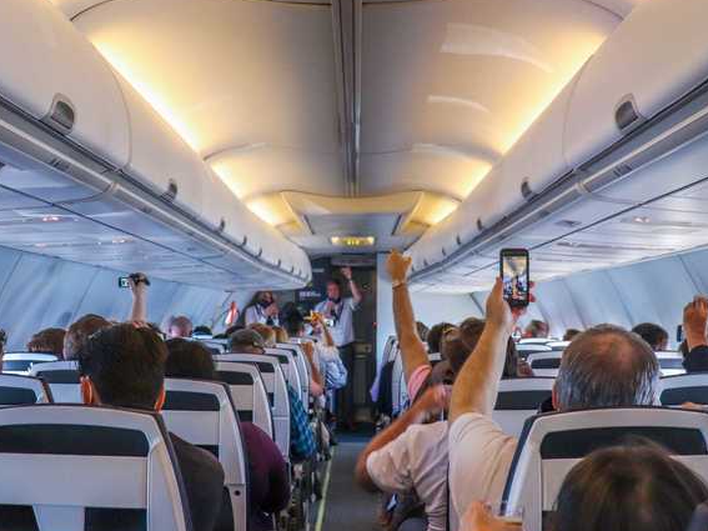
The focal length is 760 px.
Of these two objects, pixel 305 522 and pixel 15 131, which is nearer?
pixel 15 131

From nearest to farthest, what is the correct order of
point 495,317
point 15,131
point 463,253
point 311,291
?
point 495,317, point 15,131, point 463,253, point 311,291

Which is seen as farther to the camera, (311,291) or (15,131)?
(311,291)

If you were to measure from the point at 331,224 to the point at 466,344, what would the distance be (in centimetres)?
987

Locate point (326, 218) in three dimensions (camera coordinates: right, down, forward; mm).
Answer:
(-458, -788, 12757)

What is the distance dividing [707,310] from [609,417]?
8.31 feet

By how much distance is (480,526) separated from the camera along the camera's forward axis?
1595 mm

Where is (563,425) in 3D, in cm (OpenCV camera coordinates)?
(59, 45, 215)

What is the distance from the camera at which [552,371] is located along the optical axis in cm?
607

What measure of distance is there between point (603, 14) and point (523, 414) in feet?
8.36

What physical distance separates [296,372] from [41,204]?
2.80m

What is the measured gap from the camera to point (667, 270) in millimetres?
10097

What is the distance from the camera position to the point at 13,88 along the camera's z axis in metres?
3.15

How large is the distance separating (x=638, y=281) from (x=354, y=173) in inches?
183

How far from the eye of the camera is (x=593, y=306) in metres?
14.3

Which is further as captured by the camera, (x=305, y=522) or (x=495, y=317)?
(x=305, y=522)

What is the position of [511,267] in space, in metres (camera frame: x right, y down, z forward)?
(0.92, 0.02, 4.47)

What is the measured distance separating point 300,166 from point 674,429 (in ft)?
25.9

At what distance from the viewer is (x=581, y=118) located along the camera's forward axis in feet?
14.6

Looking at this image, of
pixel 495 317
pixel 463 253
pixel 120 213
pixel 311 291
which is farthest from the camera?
pixel 311 291

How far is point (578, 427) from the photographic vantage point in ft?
7.07

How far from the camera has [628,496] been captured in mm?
1208

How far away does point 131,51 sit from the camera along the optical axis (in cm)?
557
